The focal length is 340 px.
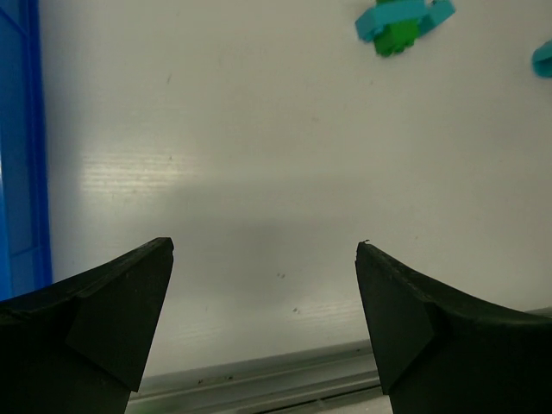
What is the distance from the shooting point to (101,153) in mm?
291

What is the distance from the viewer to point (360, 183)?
0.362 meters

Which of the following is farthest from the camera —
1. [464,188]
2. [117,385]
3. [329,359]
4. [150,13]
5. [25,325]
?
[464,188]

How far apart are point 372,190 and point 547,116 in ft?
0.895

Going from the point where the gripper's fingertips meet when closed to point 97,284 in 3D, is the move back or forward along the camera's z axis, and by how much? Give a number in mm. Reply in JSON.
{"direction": "back", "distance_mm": 58}

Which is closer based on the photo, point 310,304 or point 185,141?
point 185,141

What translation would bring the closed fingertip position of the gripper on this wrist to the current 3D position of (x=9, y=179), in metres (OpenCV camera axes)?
(-0.160, -0.035, 0.059)

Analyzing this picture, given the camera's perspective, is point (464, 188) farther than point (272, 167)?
Yes

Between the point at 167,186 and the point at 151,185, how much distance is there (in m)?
0.014

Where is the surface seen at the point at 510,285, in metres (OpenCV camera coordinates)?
(0.299, 0.096, 0.428)

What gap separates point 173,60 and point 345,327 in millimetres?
316

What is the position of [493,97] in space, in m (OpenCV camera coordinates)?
(0.264, -0.136, 0.406)

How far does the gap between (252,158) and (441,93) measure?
235 millimetres

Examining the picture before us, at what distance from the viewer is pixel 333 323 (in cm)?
36.1

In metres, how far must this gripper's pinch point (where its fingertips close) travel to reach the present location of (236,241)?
0.182

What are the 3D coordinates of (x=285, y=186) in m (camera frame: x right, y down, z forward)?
(0.010, -0.023, 0.338)

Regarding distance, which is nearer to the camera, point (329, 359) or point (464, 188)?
point (329, 359)

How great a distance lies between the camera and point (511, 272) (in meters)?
0.427

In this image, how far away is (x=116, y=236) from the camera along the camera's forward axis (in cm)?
29.8

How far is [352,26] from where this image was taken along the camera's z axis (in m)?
0.350

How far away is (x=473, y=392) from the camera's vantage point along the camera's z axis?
0.064 m

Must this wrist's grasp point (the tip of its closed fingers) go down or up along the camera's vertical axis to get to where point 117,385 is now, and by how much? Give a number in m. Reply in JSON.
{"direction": "down", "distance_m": 0.036}

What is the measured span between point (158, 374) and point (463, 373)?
314 mm

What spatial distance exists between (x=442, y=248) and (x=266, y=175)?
22.8cm

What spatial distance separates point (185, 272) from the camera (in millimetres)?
316

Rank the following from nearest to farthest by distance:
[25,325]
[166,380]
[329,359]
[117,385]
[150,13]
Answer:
[25,325], [117,385], [150,13], [166,380], [329,359]

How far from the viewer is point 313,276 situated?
1.155ft
